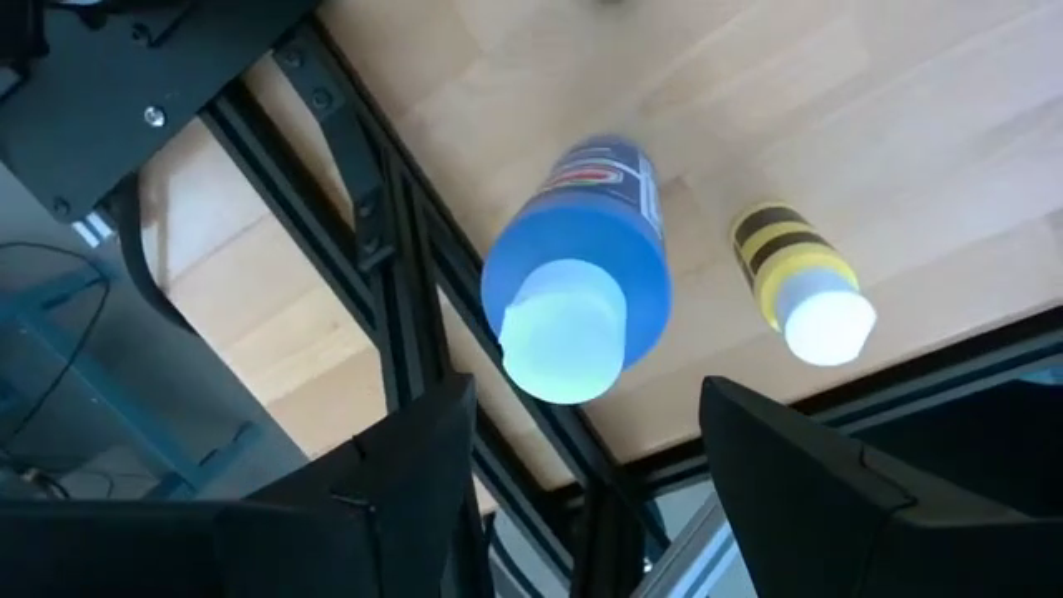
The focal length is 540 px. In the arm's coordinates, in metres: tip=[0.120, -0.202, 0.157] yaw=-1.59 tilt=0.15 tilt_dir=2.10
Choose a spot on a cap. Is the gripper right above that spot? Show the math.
Cap: pixel (567, 313)
Going straight down, the gripper lands at: (588, 374)
Offset right in the image ~ -0.005 m
Offset up in the image ~ 0.012 m
Image right, in the arm's axes = (cos(yaw), sin(yaw)) = (cos(-1.59), sin(-1.59)) = (-0.019, -1.000)
Image up, in the arm's axes = (-sin(yaw), cos(yaw)) = (1.000, -0.019)
Move = offset right * image right + offset up * image up = -0.005 * (-0.019, -1.000) + 0.012 * (1.000, -0.019) = (0.012, 0.005) m
Goal = tip + move = (0.120, -0.202) + (0.012, 0.005) = (0.132, -0.197) m
Length of the move = sqrt(0.012**2 + 0.005**2) = 0.013 m
Lined up (within 0.02 m)? 0.013 < 0.02, so yes
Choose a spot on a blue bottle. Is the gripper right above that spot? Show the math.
Blue bottle: pixel (577, 281)
Going straight down, the gripper lands at: (588, 374)
Offset right in the image ~ -0.003 m
Offset up in the image ~ 0.016 m
Image right, in the arm's axes = (cos(yaw), sin(yaw)) = (cos(-1.59), sin(-1.59)) = (-0.019, -1.000)
Image up, in the arm's axes = (-sin(yaw), cos(yaw)) = (1.000, -0.019)
Move = offset right * image right + offset up * image up = -0.003 * (-0.019, -1.000) + 0.016 * (1.000, -0.019) = (0.016, 0.003) m
Goal = tip + move = (0.120, -0.202) + (0.016, 0.003) = (0.136, -0.199) m
Length of the move = sqrt(0.016**2 + 0.003**2) = 0.016 m
Lined up (within 0.02 m)? 0.016 < 0.02, so yes
